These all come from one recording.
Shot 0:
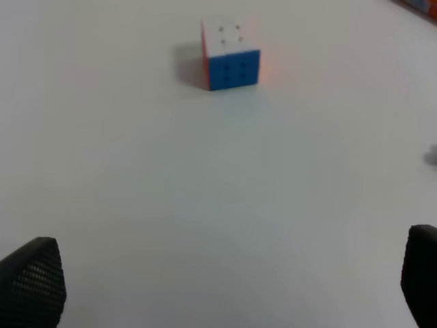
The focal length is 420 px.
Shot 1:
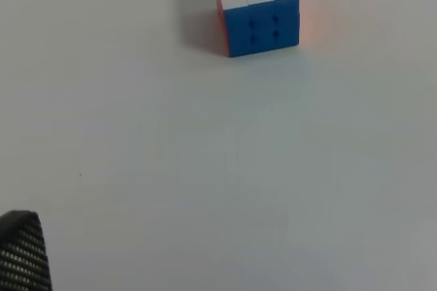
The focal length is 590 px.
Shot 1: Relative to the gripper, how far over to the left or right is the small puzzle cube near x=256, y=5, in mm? 10 mm left
